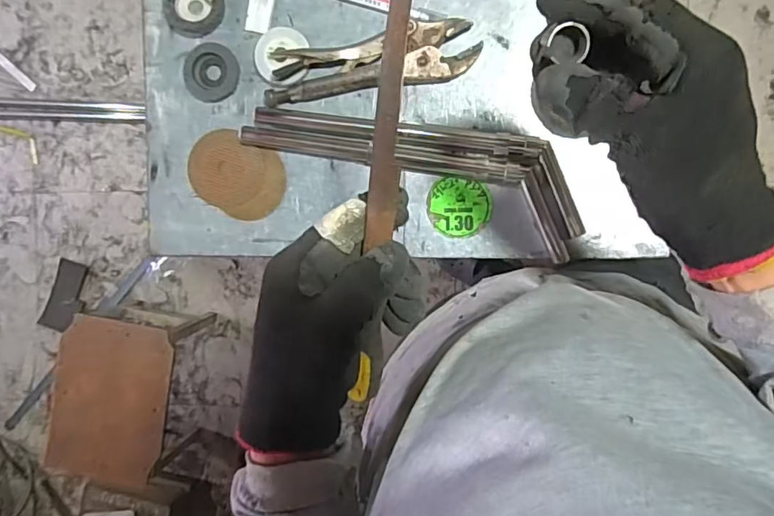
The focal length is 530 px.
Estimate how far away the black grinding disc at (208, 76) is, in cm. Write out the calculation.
Edges: (210, 42), (210, 104)
Actual size across the line of sight: about 6.6 cm
Size in pixels = 104 - 42 = 62 px
Distance = focal length * actual size / size in pixels = 530 * 6.6 / 62 = 56.4 cm
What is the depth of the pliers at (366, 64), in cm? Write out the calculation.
Edges: (273, 73), (483, 45)
Actual size across the line of sight: about 21.7 cm
Size in pixels = sqrt((483 - 273)^2 + (73 - 45)^2) = 212 px
Distance = focal length * actual size / size in pixels = 530 * 21.7 / 212 = 54.2 cm
